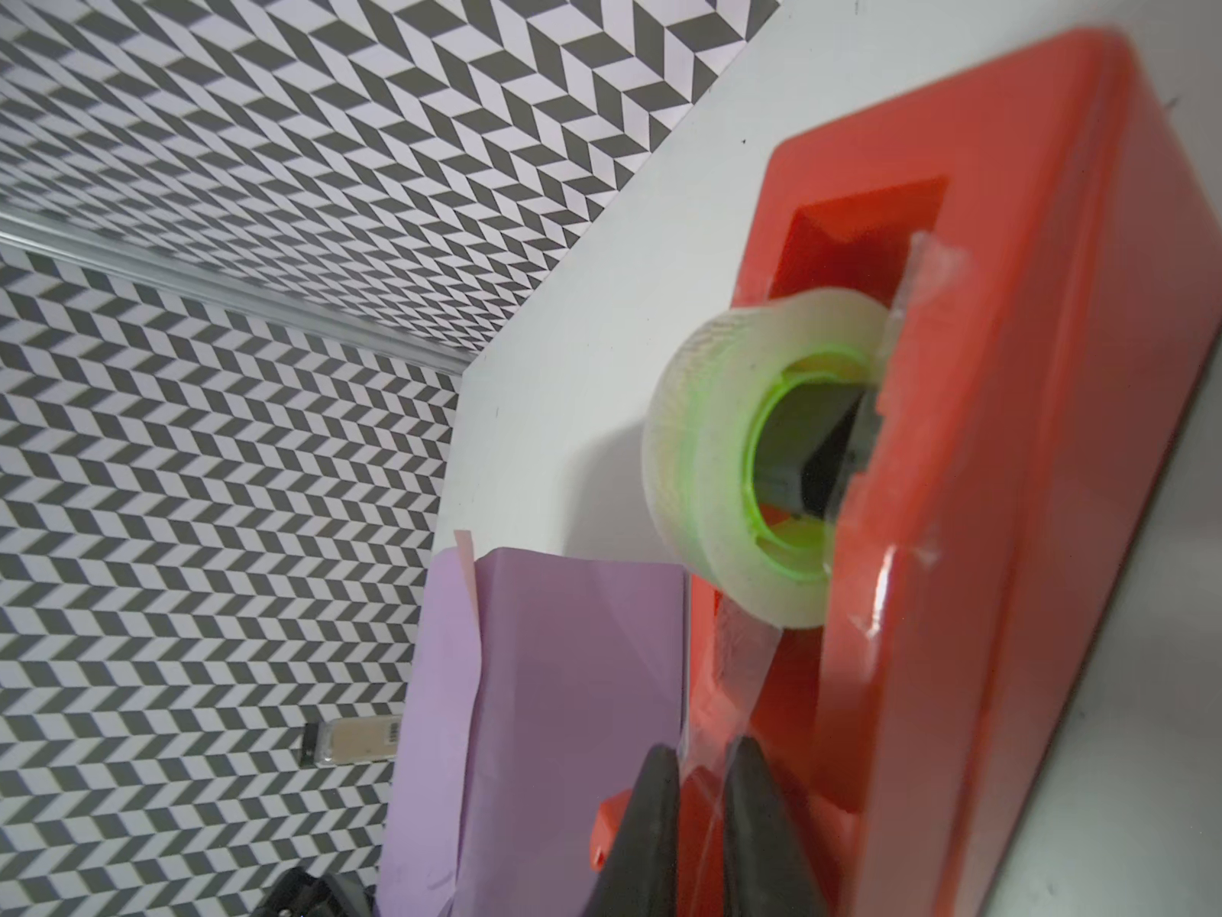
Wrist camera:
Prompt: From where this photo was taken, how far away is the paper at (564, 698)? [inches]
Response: It's roughly 7.4 in from the lens.

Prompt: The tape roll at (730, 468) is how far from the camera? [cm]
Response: About 7.5 cm.

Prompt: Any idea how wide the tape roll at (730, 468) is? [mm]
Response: 34 mm

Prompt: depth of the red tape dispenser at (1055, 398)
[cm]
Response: 6.9 cm or so.

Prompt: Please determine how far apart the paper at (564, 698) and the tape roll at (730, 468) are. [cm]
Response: Approximately 14.6 cm.

